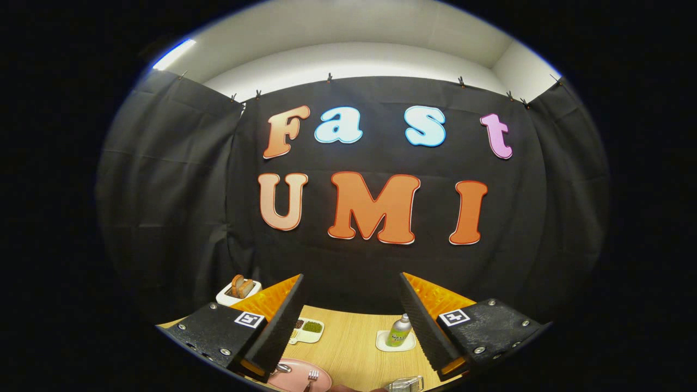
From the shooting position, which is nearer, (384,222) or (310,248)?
(384,222)

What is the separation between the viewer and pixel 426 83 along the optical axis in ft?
2.080

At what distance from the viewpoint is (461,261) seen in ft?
2.037

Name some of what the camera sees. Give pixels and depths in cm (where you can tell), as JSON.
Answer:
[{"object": "white toaster", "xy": [226, 296], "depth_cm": 40.2}, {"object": "wire cutlery holder", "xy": [405, 384]}, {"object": "white divided dish", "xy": [307, 329], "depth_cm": 47.3}, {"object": "table", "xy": [354, 337]}, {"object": "green bottle", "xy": [400, 329], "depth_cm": 36.2}, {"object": "pink plate", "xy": [297, 376]}]

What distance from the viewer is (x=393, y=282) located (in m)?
0.681

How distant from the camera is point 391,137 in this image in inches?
26.87

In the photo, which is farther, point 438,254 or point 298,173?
point 298,173

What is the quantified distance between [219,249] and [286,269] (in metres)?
0.435

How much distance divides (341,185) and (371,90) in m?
0.566

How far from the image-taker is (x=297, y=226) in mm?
788

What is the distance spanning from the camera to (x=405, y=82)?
0.660 meters

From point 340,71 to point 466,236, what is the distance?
1159mm

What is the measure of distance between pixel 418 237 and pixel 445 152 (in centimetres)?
41.1

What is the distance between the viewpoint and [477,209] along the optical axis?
0.604 meters

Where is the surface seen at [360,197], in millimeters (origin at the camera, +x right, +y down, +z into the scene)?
(27, -30, 710)

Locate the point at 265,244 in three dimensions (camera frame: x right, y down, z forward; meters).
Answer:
(-0.461, 0.256, 0.847)

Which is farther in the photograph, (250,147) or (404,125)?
(250,147)

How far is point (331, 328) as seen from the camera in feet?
1.690
